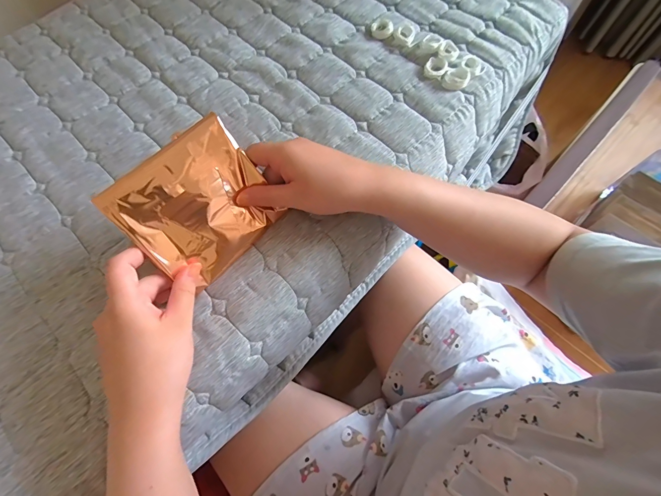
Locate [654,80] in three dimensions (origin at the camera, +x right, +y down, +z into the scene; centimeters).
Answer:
(86.5, -44.9, 88.1)

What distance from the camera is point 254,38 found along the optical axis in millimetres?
471

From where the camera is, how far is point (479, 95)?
16.60 inches

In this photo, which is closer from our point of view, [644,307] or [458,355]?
[644,307]

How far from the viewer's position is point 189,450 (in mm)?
361

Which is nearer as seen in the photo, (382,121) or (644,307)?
(644,307)

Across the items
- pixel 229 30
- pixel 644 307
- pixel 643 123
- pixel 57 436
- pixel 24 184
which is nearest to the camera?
pixel 644 307

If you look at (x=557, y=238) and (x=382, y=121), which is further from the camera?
(x=382, y=121)

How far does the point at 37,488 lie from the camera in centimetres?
26.8

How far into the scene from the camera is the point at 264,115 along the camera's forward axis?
416mm

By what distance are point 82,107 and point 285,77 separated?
267 mm

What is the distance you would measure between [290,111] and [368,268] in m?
0.221

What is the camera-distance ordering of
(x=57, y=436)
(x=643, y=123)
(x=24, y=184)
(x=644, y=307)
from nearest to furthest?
(x=644, y=307) < (x=57, y=436) < (x=24, y=184) < (x=643, y=123)

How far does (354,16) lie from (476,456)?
56.3 centimetres

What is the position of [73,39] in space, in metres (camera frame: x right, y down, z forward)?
(-0.368, -0.299, 0.474)

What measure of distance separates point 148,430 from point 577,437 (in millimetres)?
314

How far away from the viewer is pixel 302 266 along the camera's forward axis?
0.340m

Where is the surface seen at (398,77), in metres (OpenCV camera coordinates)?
(0.088, -0.220, 0.427)

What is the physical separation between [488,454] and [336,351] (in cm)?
73.4

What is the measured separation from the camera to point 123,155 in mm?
398

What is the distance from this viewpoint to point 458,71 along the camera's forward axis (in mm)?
410

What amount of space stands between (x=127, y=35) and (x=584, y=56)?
1824mm

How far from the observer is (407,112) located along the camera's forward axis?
1.340ft
